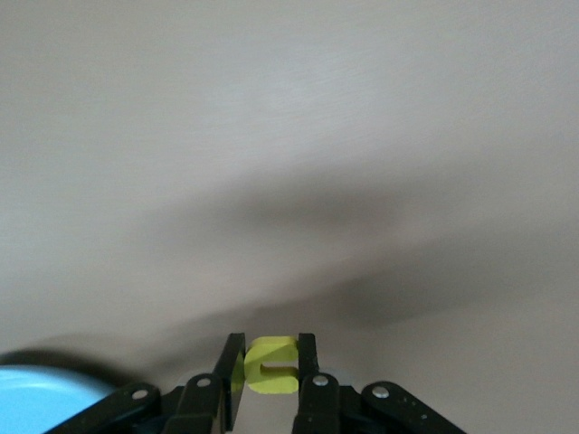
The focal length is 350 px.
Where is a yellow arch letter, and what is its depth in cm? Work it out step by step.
Position in the image: (272, 371)
Edges: (271, 336), (271, 393)
Apparent size = 393 - 336 = 57 px
Real size ≈ 2.3 cm
Depth = focal length · real size / apparent size = 350 · 2.3 / 57 = 14.1 cm
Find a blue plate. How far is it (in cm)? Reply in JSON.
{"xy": [41, 398], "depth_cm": 20.0}
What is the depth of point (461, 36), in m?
0.17
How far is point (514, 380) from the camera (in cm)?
19.7
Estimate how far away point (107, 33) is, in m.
0.17
